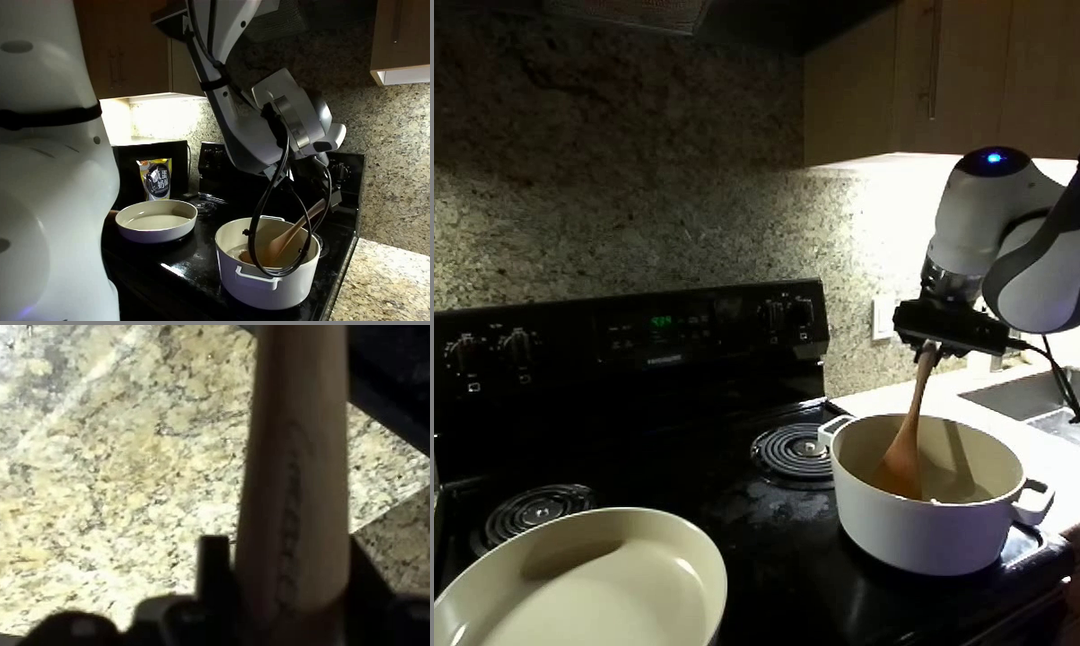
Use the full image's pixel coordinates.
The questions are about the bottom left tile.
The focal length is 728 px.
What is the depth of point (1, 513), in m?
0.541
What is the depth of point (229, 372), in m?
0.469
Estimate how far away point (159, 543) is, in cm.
61.4
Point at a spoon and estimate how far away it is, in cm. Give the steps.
Location: (301, 372)
Opposite edges: (247, 442), (347, 442)
Apparent size = 347 - 247 = 100 px
Real size ≈ 1.9 cm
Depth = focal length · real size / apparent size = 728 · 1.9 / 100 = 13.8 cm
